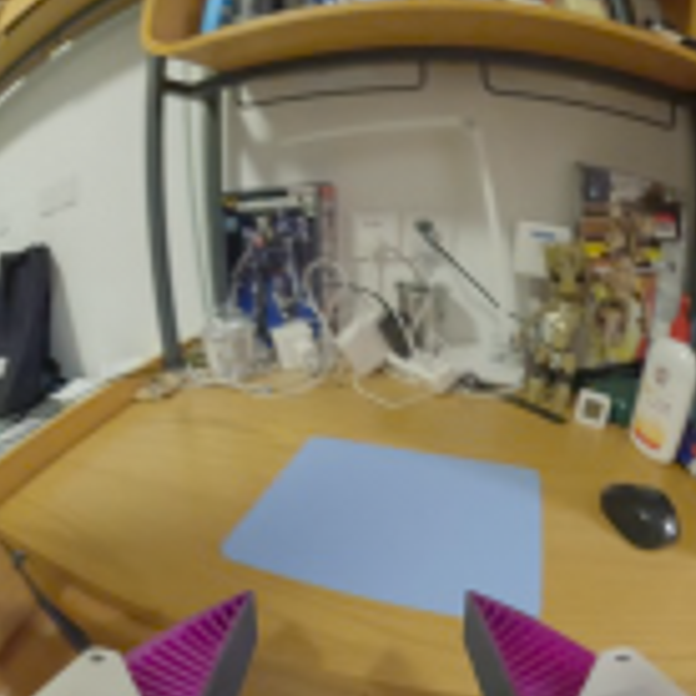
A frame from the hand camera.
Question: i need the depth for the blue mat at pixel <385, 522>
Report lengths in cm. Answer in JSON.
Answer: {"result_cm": 37.8}

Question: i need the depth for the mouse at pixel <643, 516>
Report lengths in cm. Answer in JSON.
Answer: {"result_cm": 31.4}

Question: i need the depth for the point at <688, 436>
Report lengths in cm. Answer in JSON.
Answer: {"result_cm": 43.9}

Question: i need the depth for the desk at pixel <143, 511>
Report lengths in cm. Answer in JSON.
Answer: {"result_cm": 40.0}

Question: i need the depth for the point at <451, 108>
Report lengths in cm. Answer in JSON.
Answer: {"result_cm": 65.5}

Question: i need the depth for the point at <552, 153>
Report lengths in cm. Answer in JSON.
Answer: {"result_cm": 63.0}

